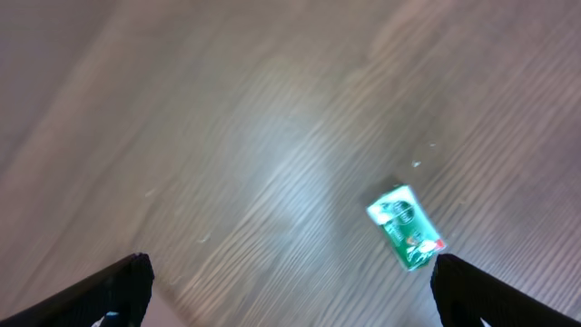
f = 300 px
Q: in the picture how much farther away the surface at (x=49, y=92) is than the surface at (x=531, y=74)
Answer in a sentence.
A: The depth of the surface at (x=49, y=92) exceeds that of the surface at (x=531, y=74) by 11.8 cm.
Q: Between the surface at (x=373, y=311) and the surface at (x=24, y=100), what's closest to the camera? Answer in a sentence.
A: Of the two, the surface at (x=373, y=311) and the surface at (x=24, y=100), the one nearest the camera is the surface at (x=373, y=311).
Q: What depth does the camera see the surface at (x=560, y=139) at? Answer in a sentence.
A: Judging by eye, the surface at (x=560, y=139) is 35.0 cm from the camera.
